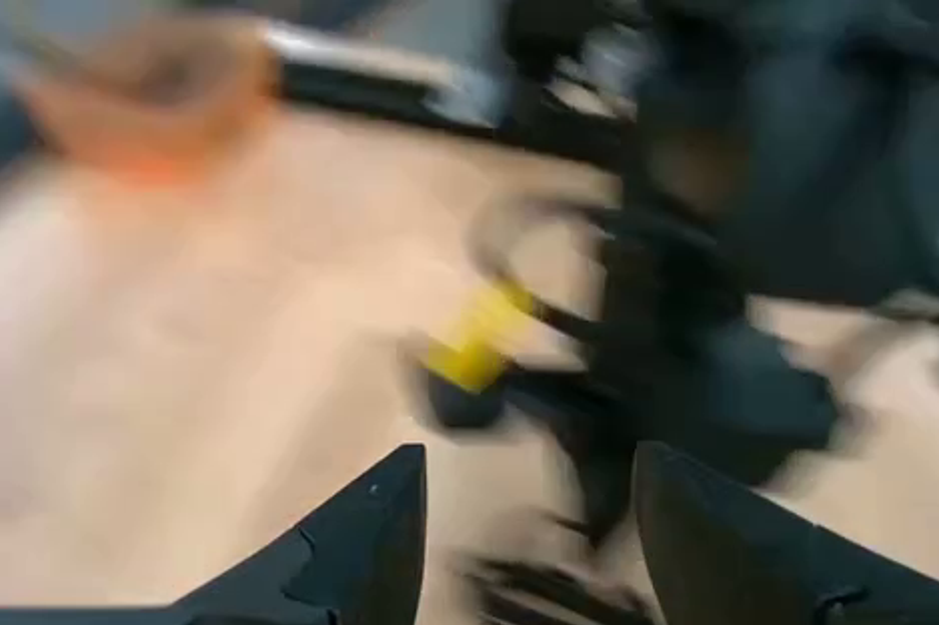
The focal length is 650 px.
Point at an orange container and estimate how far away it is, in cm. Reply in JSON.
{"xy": [115, 127], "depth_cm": 47.2}
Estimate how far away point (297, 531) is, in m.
0.07
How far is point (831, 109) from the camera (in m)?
0.14
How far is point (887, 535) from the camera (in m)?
0.35
